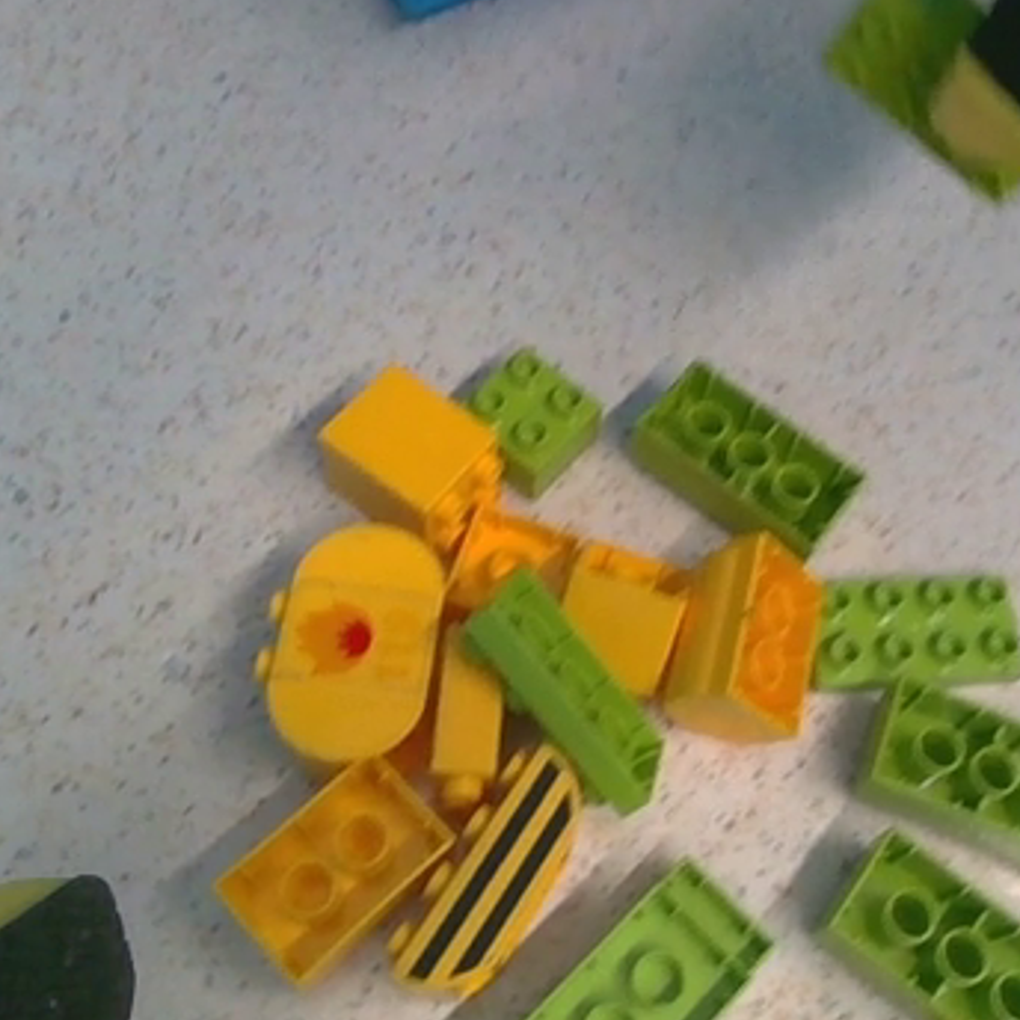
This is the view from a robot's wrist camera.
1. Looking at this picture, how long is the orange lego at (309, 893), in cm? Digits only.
4.8
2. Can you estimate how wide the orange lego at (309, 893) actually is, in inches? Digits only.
1.3
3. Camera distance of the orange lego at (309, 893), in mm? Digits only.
270
